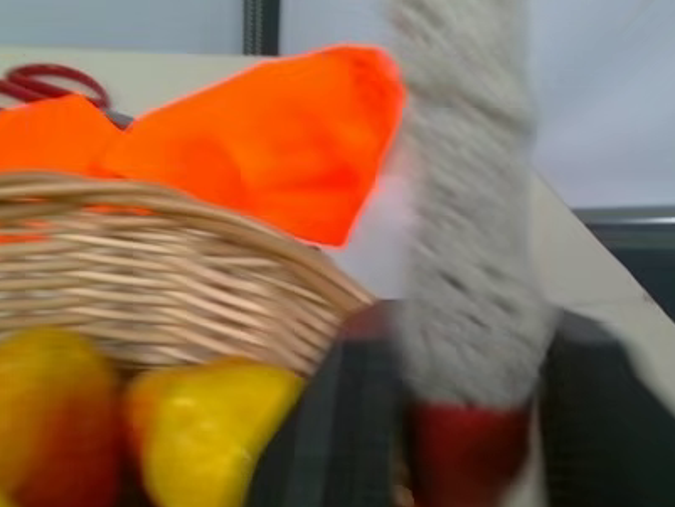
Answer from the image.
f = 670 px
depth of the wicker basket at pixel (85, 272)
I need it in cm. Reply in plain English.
It's roughly 21.8 cm from the lens.
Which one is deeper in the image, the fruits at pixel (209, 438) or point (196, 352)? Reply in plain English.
Point (196, 352) is the more distant one.
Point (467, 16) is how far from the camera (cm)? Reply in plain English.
Somewhere near 6.7 cm.
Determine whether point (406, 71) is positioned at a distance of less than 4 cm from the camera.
no
